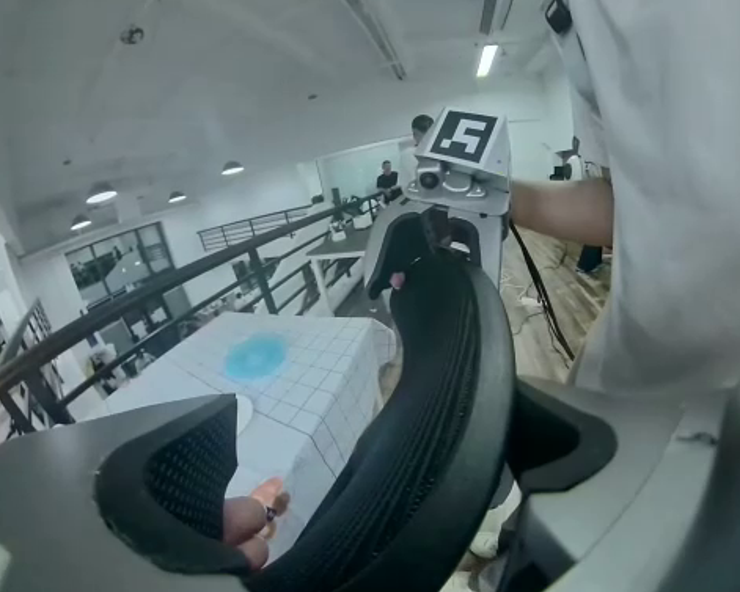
Depth check: is the point at (355,79) in front of the point at (302,427) from the camera's point of view?
A. Yes
B. No
B
Depth-wise, how much farther is the point at (362,113) than the point at (352,44)?
A. 1.8 m
B. 0.6 m
C. 1.1 m
A
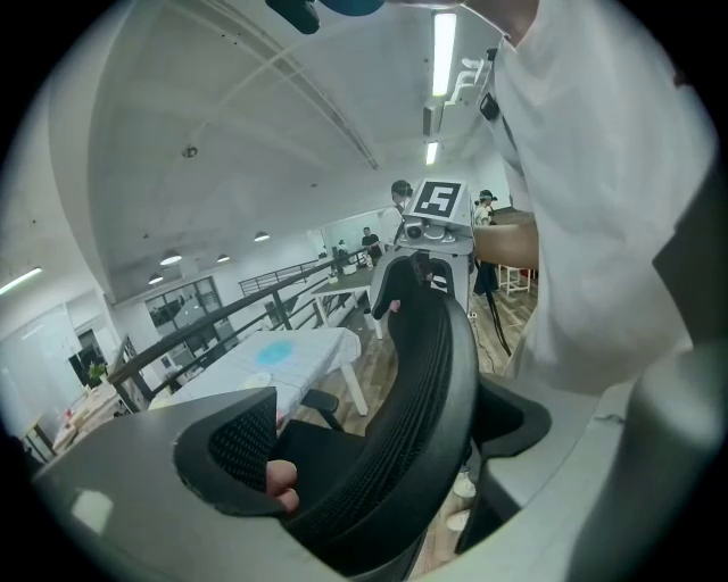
Depth check: is the point at (367,194) in front of the point at (222,387) from the camera's point of view?
A. No
B. Yes
A
Depth-wise, how much farther is the point at (503,315) than the point at (446,210)?
A. 2.9 m
B. 1.0 m
C. 0.6 m
D. 1.7 m
D
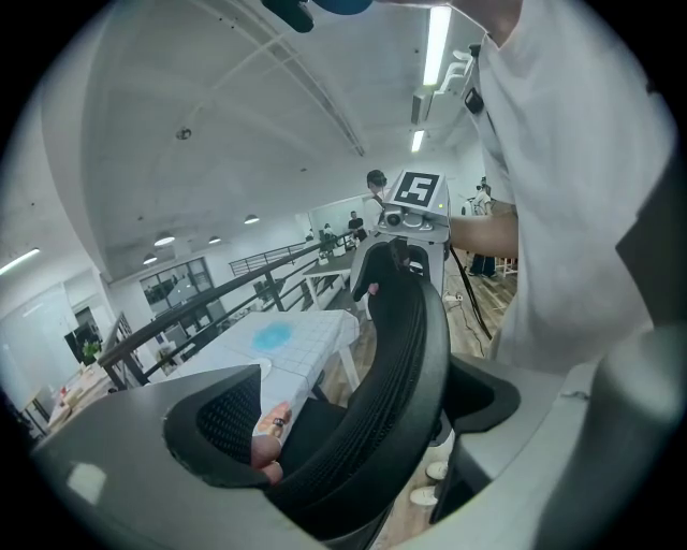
Depth check: is the point at (423,177) in front of the point at (315,270) from the camera's point of view?
A. No
B. Yes
B
Depth-wise, how much farther is the point at (457,286) than the point at (253,300)?
A. 0.2 m
B. 0.8 m
C. 0.4 m
B
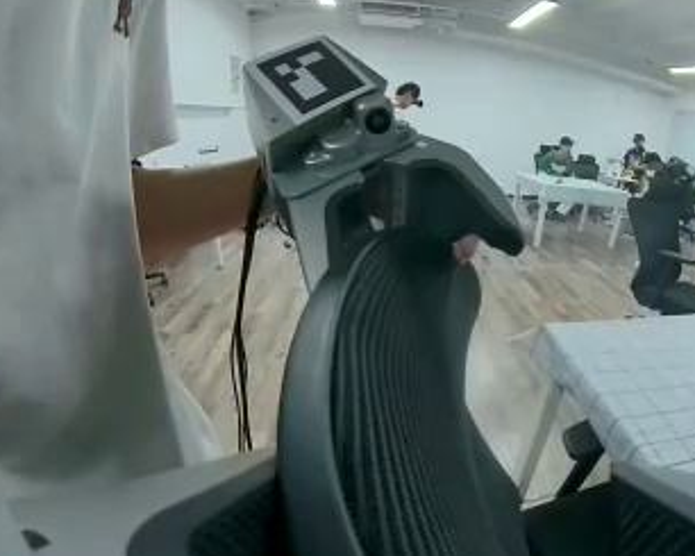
Depth check: is the point at (412,7) in front of the point at (212,291) from the camera's point of view?
A. Yes
B. No
B
Depth-wise, how much farther is the point at (450,123) than the point at (264,78)?
A. 3.4 m
B. 2.4 m
C. 6.9 m
D. 4.8 m
D
